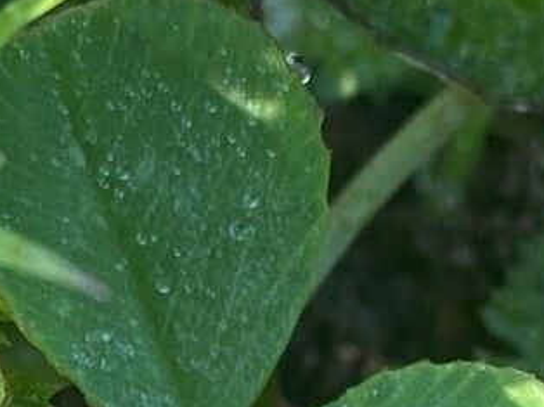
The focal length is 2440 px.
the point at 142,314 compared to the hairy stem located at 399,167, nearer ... the point at 142,314
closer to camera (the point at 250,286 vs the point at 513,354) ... the point at 250,286
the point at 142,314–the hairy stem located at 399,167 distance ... 2.7 centimeters
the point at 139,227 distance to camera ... 9.8 centimeters
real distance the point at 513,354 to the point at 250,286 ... 3.1 centimeters
